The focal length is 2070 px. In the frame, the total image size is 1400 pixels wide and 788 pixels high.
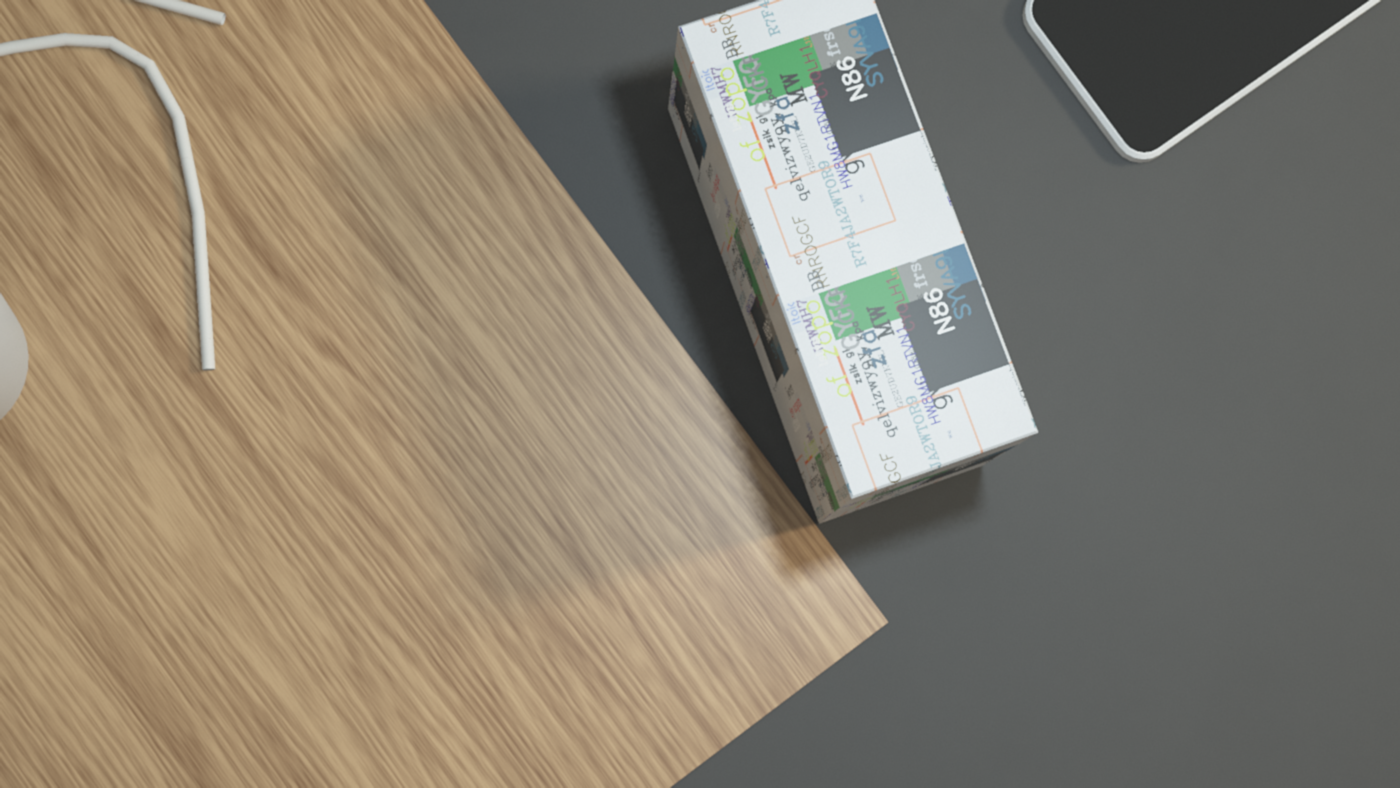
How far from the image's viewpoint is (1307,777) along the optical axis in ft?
2.454

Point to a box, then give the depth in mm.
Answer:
(843, 250), 668 mm

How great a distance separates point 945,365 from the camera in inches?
26.14

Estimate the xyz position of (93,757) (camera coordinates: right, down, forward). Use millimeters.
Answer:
(-212, 127, 726)

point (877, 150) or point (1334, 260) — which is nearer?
point (877, 150)

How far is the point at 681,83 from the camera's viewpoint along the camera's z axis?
714mm

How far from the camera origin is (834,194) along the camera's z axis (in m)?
0.670

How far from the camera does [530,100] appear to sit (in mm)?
770

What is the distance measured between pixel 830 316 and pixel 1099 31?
0.191 meters

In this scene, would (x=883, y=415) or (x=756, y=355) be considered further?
(x=756, y=355)

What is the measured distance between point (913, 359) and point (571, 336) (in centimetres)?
14.8

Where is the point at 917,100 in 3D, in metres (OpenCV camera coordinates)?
(0.082, -0.110, 0.777)

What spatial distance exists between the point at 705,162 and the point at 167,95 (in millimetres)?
201

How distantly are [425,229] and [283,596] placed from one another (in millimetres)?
142

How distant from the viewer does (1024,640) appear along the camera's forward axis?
0.750 meters

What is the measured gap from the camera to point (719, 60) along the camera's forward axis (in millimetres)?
675

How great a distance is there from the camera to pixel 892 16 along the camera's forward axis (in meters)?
0.782
